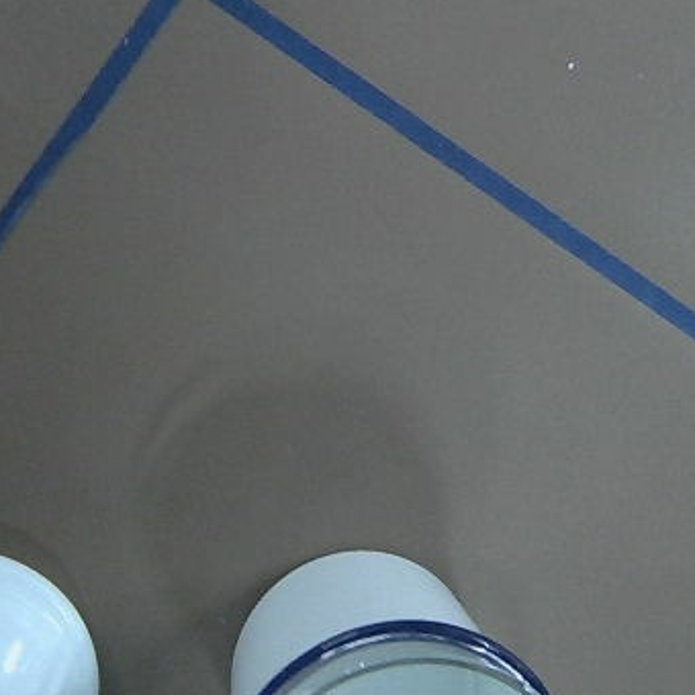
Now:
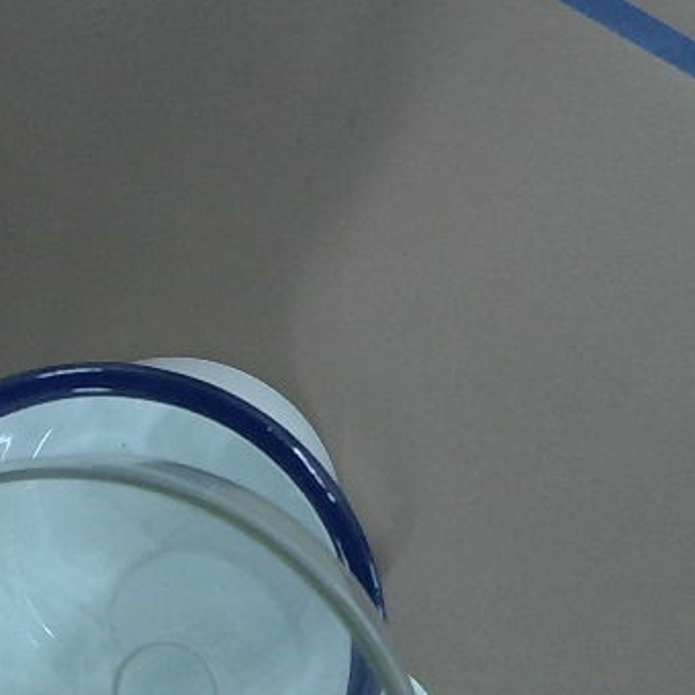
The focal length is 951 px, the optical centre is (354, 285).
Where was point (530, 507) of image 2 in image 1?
[603, 667]
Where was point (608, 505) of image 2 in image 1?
[655, 667]
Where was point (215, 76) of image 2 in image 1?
[409, 348]
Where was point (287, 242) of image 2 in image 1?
[450, 470]
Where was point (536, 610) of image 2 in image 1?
out of view
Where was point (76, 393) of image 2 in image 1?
[392, 635]
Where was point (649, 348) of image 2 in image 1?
[692, 557]
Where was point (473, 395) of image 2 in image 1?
[570, 586]
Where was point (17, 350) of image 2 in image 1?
[250, 540]
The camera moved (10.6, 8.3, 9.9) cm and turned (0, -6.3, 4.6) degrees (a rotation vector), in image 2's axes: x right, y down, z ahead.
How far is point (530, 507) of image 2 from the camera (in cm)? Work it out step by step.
Match in image 1: (603, 667)
Lens distortion: small
With the camera's turn undone = (603, 667) rotated by (0, 6.3, -4.6) degrees = (750, 655)
Parallax in x = 750 - 530 = 220 px
Pixels from centre = 750 - 354 = 396 px
Depth = (focal length * move right - pixels from centre * move ahead) / parallax = (951 * 10.6 - 396 * 9.9) / 220 = (10080.6 - 3920.4) / 220 = 6160.2 / 220 = 28.0 cm
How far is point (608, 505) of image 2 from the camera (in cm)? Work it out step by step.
Match in image 1: (655, 667)
Lens distortion: small
With the camera's turn undone = (655, 667) rotated by (0, 6.3, -4.6) degrees = (806, 653)
Parallax in x = 806 - 608 = 198 px
Pixels from centre = 806 - 354 = 452 px
Depth = (focal length * move right - pixels from centre * move ahead) / parallax = (951 * 10.6 - 452 * 9.9) / 198 = (10080.6 - 4474.8) / 198 = 5605.8 / 198 = 28.3 cm
